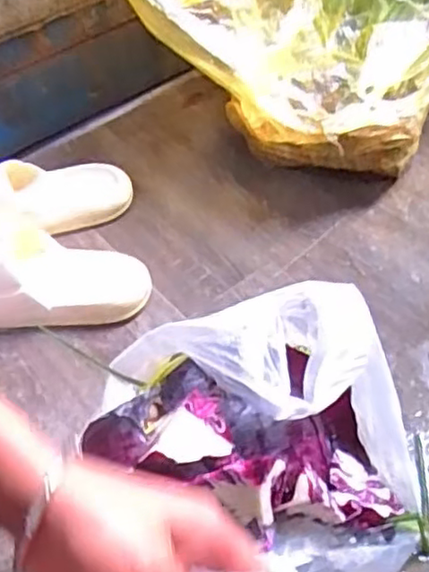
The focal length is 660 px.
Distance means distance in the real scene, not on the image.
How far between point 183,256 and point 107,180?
0.457ft

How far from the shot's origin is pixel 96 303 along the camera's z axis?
688 mm

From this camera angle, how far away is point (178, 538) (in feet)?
0.945

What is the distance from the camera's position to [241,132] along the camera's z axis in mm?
858

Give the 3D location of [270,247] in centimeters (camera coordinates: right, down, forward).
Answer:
(6.6, -4.2, 77.5)

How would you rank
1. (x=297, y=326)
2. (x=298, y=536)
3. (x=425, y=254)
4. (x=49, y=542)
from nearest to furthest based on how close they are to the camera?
(x=49, y=542)
(x=298, y=536)
(x=297, y=326)
(x=425, y=254)

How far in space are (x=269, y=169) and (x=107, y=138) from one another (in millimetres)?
228

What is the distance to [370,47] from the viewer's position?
82.4 centimetres

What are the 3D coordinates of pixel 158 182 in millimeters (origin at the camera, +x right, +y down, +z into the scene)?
(-71, -129, 858)

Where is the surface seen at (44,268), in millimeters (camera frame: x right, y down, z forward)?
(-188, -17, 740)

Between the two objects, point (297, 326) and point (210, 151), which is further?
point (210, 151)

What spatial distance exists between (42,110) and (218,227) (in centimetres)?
27.1

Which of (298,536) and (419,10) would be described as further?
(419,10)

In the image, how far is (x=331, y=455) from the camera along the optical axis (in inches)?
21.46

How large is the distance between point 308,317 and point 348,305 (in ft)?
0.207

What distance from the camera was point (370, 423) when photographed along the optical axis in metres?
0.567

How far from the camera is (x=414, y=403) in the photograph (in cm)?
63.8

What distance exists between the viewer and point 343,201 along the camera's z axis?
806 mm

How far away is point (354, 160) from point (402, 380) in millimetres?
268

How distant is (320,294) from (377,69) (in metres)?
0.385

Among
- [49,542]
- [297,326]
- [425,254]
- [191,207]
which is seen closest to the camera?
[49,542]

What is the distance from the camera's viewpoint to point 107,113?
0.923m

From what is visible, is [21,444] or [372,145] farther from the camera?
[372,145]
